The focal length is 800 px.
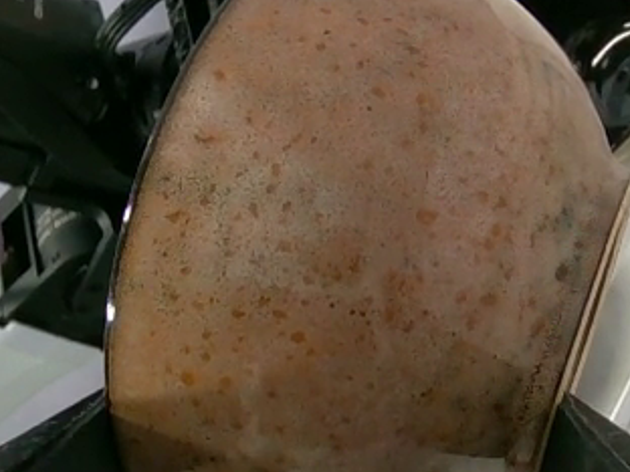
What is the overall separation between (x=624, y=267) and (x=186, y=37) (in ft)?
0.843

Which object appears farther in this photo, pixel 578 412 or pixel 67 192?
pixel 67 192

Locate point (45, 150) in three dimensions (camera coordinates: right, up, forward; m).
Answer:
(-0.094, 0.029, 0.286)

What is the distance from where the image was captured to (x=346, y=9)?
124 millimetres

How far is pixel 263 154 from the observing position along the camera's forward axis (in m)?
0.116

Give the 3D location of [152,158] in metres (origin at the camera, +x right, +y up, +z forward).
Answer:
(-0.024, 0.011, 0.120)

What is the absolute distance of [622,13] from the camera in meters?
0.380

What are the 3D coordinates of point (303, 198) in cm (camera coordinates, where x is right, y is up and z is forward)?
(-0.1, 0.5, 11.5)

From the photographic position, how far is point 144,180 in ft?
0.394

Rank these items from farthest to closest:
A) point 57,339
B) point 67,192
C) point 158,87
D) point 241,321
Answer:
point 57,339, point 67,192, point 158,87, point 241,321

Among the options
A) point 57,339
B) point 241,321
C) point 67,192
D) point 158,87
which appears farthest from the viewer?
point 57,339

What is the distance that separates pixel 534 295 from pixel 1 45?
20.3 cm

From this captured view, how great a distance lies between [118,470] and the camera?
0.132 m

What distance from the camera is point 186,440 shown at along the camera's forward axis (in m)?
0.120

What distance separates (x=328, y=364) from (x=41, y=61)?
193 mm

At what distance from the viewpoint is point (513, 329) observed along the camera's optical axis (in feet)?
0.399

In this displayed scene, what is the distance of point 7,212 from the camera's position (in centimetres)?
35.3

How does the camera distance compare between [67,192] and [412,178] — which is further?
[67,192]

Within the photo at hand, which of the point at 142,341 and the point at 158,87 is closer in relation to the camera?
the point at 142,341

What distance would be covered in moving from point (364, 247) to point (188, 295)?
0.086 feet

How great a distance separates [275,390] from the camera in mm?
115

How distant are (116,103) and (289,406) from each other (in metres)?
0.198
